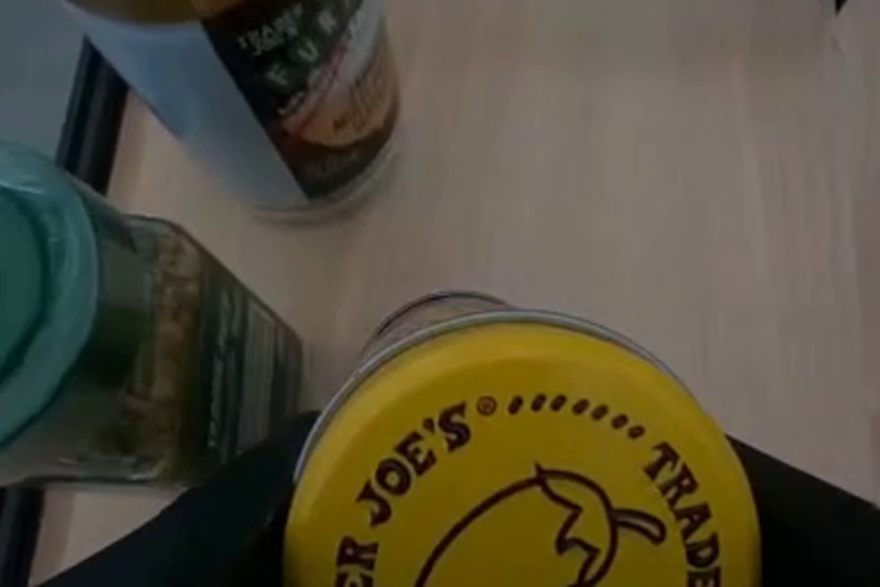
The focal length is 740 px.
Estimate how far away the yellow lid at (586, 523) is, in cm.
7.0
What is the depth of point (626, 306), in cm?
18.1
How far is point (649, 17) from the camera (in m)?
0.20
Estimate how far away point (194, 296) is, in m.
0.12
